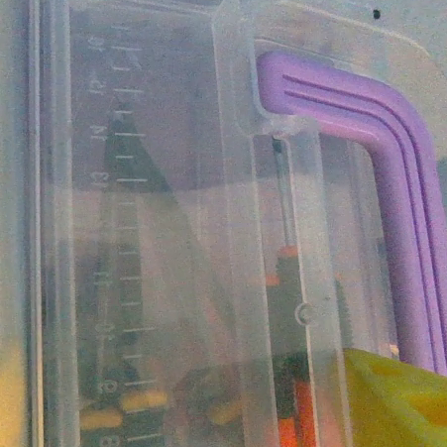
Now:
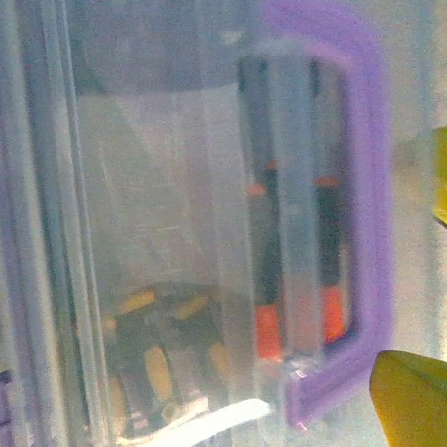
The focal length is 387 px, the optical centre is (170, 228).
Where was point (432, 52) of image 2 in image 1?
out of view
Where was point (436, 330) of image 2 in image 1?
out of view
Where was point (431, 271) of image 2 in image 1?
out of view
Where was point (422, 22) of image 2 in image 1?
out of view
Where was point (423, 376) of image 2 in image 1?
on the gripper
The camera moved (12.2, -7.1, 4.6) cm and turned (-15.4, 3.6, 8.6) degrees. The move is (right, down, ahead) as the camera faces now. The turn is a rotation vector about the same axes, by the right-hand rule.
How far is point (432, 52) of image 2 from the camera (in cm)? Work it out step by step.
In image 1: out of view, so can't triangulate
Estimated depth ~ 33.6 cm
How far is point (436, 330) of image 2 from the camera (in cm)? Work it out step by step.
In image 1: out of view, so can't triangulate
Estimated depth ~ 35.5 cm
